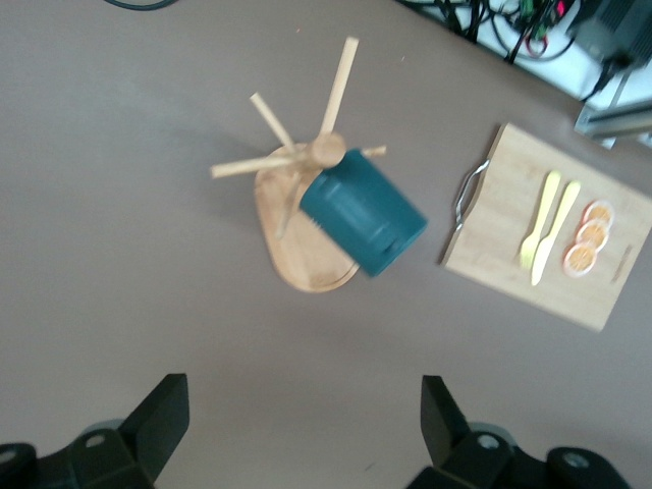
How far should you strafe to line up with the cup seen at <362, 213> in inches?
right by 1.4
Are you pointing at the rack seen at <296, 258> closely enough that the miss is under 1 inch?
no
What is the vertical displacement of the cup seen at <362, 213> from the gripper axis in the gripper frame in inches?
up by 3.0
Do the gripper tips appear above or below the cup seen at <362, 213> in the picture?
below
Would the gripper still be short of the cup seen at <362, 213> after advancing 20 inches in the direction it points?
no
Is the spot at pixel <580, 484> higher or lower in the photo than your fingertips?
lower
